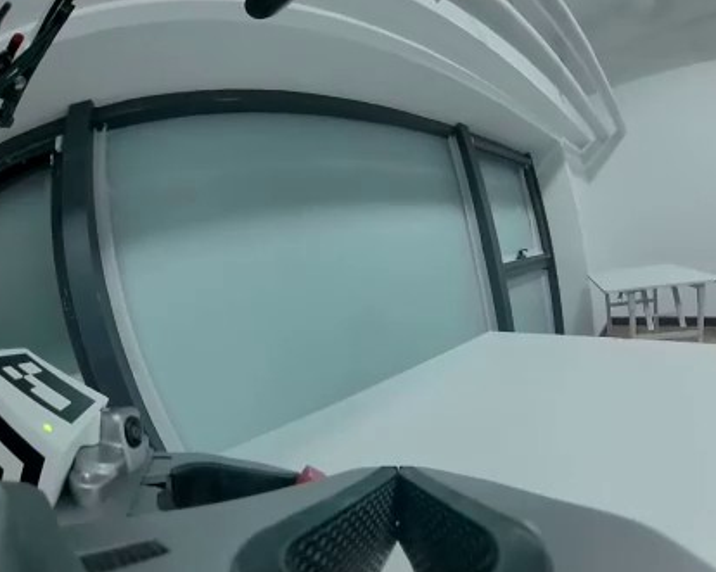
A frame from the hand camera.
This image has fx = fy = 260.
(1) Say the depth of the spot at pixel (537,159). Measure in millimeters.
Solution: 1624 mm
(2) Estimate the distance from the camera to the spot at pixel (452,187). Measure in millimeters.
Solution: 1300 mm
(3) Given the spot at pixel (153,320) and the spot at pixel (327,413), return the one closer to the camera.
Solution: The spot at pixel (327,413)
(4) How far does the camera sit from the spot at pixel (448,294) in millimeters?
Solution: 1204 mm
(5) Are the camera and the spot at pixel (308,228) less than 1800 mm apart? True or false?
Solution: True
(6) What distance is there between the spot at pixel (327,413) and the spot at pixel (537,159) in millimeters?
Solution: 2137 mm
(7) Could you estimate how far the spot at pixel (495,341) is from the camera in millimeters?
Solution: 621 mm
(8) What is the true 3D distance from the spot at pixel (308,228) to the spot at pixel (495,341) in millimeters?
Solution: 697 mm
